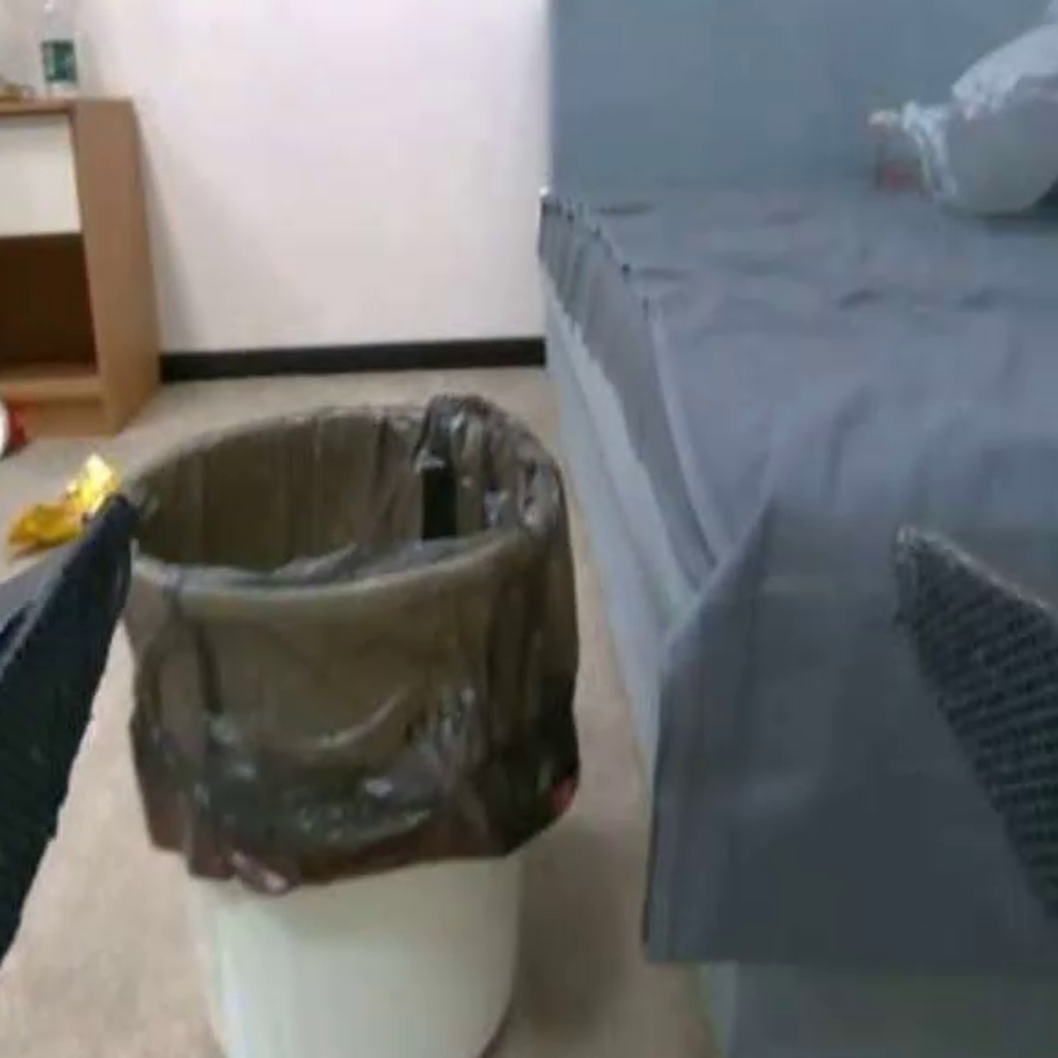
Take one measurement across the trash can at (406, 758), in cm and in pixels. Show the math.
True size ≈ 23.0 cm
Edge pixels: (137, 776), (576, 748)
Size in pixels = √((576 - 137)² + (776 - 748)²) = 440 px
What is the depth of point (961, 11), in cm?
130.5
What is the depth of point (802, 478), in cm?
38.8
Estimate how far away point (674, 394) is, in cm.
51.1
